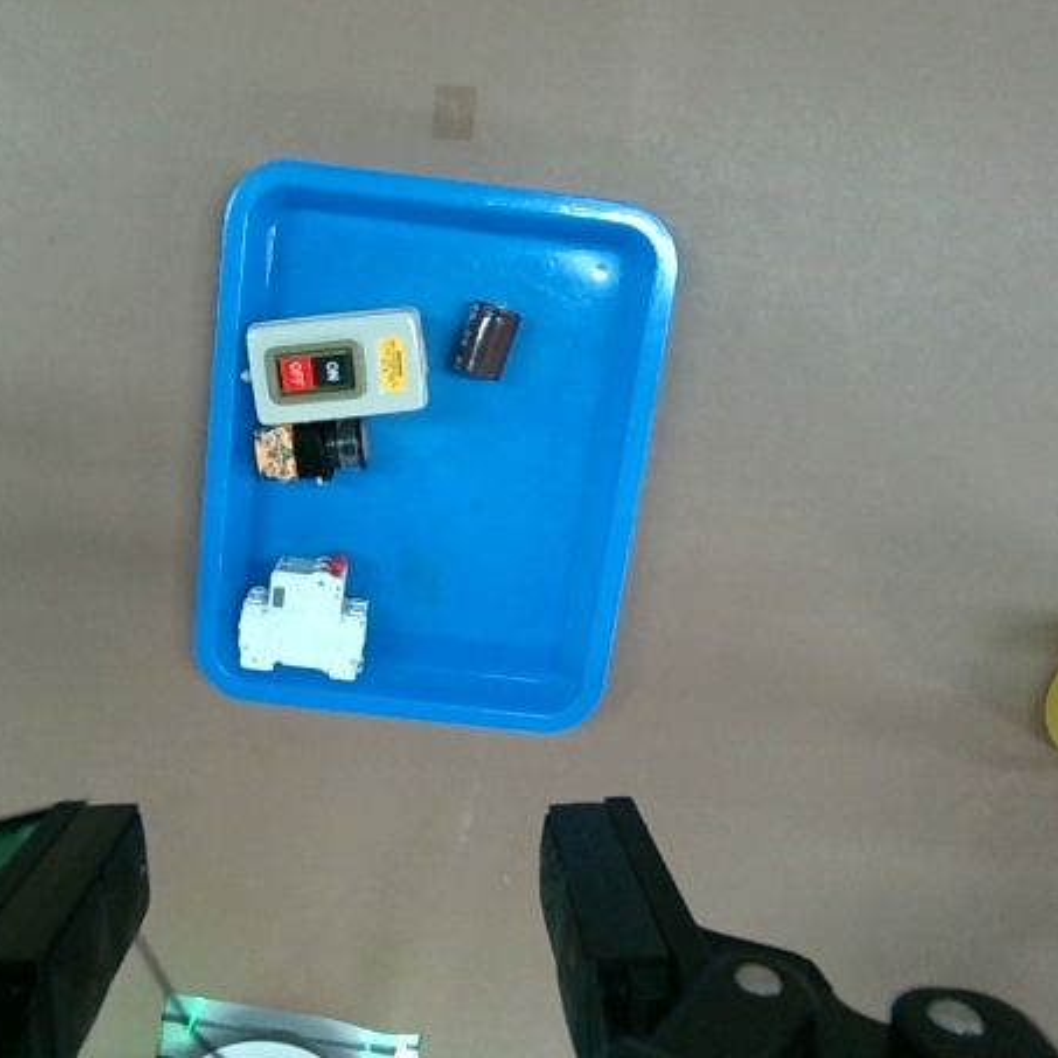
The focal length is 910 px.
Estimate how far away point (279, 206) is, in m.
0.531
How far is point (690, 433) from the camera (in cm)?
57.3
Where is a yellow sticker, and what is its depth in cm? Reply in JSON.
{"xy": [391, 346], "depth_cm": 51.0}
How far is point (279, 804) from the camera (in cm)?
63.6
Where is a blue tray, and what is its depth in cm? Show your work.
Pixel: (484, 521)
Edge pixels: (395, 715), (457, 183)
Size in the image = √((457 − 395)² + (715 − 183)²) = 536 px
True size ≈ 32.9 cm
Distance from the camera = focal length × true size / size in the image = 910 × 32.9 / 536 = 55.9 cm
